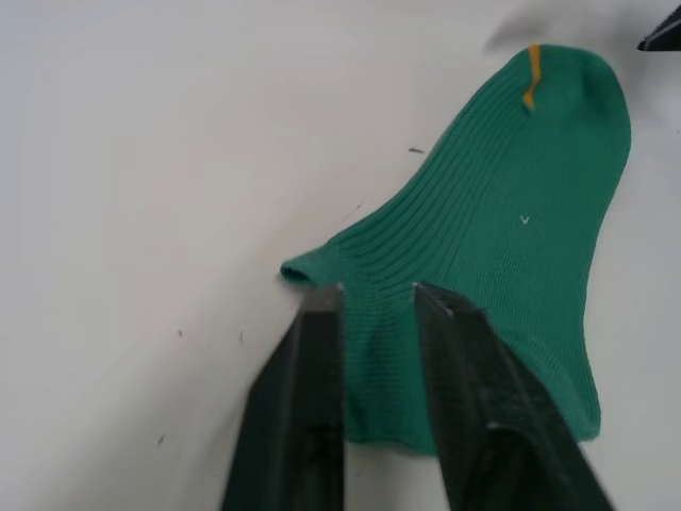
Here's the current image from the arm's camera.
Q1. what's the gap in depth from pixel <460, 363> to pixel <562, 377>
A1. 5.4 cm, approximately.

